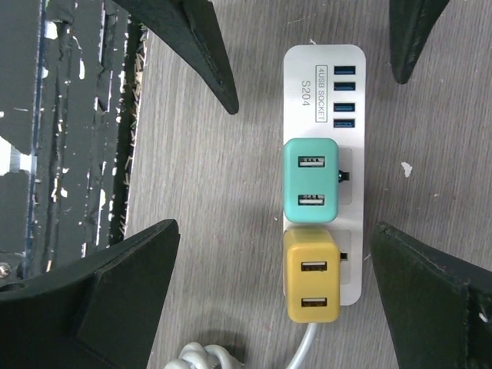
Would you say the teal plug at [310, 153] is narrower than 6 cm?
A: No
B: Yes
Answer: B
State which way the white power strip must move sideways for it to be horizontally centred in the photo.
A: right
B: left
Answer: B
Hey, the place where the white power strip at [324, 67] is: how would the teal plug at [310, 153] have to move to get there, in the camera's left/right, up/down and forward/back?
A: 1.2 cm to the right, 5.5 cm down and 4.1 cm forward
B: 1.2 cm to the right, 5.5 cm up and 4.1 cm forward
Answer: B
